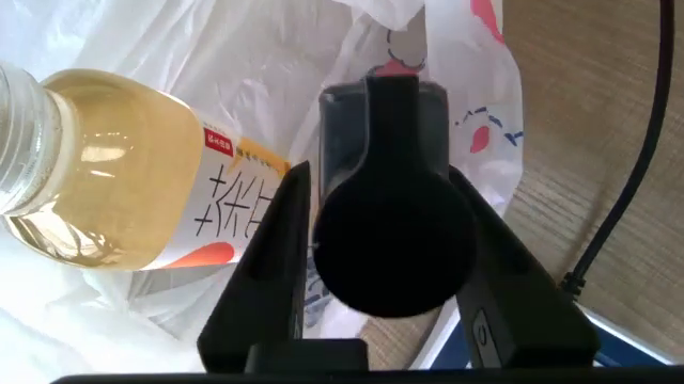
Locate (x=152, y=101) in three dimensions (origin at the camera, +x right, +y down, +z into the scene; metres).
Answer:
(-0.058, -0.027, 0.107)

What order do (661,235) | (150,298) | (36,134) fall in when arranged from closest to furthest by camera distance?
(36,134) → (661,235) → (150,298)

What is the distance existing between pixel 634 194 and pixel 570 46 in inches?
3.64

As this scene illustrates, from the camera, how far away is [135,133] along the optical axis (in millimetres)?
100

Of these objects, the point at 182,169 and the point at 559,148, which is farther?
the point at 559,148

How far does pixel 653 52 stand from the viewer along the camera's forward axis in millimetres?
192

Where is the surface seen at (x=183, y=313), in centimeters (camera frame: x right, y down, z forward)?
(-10.0, 7.9, 22.1)

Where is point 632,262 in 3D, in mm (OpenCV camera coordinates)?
(148, 37, 176)

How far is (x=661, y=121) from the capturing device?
0.184 m

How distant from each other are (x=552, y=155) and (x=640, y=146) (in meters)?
0.042

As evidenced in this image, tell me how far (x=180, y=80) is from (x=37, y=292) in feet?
0.512

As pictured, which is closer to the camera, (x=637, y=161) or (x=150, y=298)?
(x=637, y=161)

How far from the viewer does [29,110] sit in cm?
7.9

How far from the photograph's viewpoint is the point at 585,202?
18.6 centimetres

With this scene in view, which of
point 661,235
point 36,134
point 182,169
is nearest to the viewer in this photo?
point 36,134

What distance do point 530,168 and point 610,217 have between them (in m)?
0.046

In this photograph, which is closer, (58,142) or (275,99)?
(58,142)

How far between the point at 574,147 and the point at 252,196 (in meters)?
0.176

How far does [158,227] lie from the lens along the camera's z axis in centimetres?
10.9

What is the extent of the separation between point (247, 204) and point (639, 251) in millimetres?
194

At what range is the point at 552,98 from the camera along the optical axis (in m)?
0.202

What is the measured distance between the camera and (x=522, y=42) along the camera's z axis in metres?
0.211

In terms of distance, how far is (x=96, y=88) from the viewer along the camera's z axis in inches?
3.89
